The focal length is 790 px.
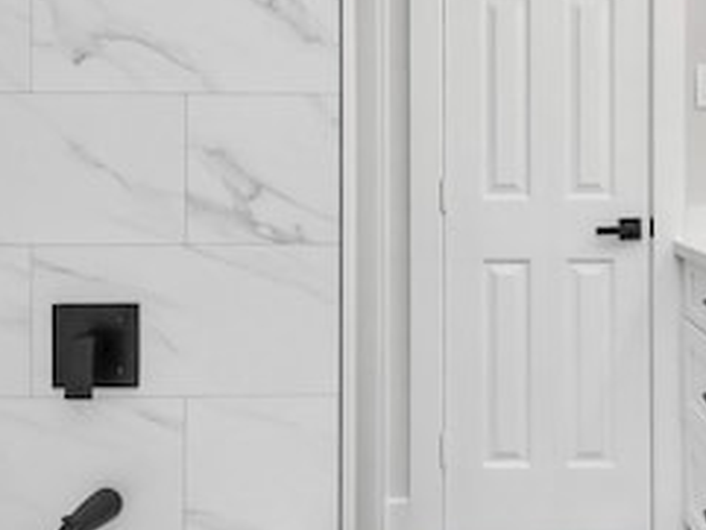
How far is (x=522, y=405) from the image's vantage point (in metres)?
2.27

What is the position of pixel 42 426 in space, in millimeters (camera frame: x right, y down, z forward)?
(-544, 279, 1655)

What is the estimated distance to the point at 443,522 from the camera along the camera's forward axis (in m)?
2.34

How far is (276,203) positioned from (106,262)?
33cm

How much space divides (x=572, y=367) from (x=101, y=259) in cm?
128

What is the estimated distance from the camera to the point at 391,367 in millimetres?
2305

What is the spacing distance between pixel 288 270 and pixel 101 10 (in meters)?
0.59

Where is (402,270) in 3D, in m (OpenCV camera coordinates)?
(0.16, 0.01, 2.27)

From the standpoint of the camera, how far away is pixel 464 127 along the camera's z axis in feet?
7.14

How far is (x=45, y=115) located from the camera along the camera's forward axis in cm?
156

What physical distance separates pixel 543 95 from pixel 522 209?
12.9 inches

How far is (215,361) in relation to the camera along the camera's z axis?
158cm

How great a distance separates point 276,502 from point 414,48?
47.5 inches

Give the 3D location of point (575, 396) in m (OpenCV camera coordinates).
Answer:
(0.64, 0.37, 2.23)

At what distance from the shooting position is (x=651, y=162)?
209cm

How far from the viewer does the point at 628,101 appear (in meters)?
2.09

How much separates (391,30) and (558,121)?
53 centimetres

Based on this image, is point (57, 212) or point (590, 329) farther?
point (590, 329)

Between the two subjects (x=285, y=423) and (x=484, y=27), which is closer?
(x=285, y=423)

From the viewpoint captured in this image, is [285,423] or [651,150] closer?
[285,423]

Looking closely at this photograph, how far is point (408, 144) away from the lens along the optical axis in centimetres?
222
